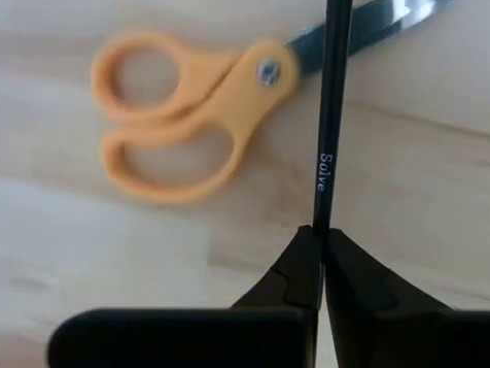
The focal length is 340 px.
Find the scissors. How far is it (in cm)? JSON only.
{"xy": [235, 85], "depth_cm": 10.9}
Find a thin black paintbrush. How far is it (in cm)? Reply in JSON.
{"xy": [326, 132], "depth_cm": 9.2}
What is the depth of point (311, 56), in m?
0.10
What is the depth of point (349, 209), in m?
0.12
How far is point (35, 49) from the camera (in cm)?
11.4
